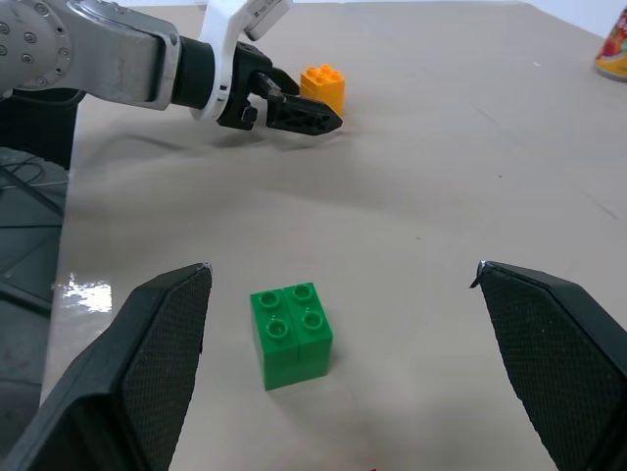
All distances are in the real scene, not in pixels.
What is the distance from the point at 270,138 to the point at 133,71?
118 millimetres

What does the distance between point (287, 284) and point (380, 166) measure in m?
0.141

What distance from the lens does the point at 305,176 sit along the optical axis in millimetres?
298

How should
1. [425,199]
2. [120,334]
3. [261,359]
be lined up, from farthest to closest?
[425,199]
[261,359]
[120,334]

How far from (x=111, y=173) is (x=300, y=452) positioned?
0.775ft

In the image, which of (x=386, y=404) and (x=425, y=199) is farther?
(x=425, y=199)

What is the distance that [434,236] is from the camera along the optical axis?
0.258m

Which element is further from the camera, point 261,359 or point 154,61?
point 154,61

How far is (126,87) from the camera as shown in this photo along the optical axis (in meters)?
0.258

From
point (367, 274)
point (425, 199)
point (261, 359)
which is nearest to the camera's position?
point (261, 359)

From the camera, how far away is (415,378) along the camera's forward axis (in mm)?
186

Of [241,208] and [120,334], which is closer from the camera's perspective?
[120,334]

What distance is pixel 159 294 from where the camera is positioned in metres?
0.073

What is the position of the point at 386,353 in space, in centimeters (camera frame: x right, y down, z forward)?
(3.9, 6.0, 19.6)

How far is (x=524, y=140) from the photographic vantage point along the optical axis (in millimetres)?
358

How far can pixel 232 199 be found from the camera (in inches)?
10.76

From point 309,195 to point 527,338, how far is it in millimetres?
212

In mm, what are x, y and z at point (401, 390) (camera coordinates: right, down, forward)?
(44, 73, 182)

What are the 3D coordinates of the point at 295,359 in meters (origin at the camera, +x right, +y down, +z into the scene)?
(-0.006, 0.054, 0.169)

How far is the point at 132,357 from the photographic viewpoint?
0.059m

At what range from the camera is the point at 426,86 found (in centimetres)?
43.0

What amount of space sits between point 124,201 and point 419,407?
0.224 meters
